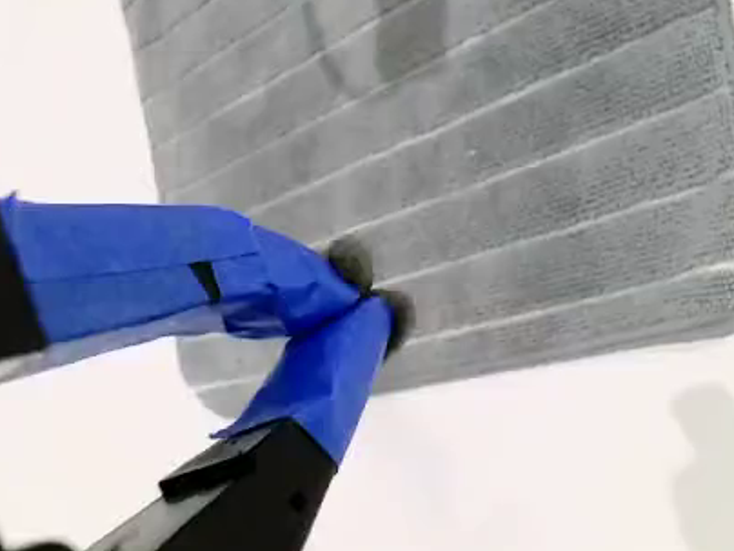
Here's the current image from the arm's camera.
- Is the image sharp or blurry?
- Somewhat blurry
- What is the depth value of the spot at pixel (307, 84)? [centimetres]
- Approx. 37.3 cm
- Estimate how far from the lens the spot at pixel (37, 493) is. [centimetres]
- Approx. 60.3 cm
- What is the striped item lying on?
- It is lying on a plain white surface.
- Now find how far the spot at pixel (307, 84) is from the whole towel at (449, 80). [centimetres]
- Approx. 8.6 cm
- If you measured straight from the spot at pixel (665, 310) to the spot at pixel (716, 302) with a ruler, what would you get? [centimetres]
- Approx. 1.7 cm
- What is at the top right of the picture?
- It is a grey striped cloth, like a towel.
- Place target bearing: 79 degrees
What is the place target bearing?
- The place target bearing is 79 degrees.
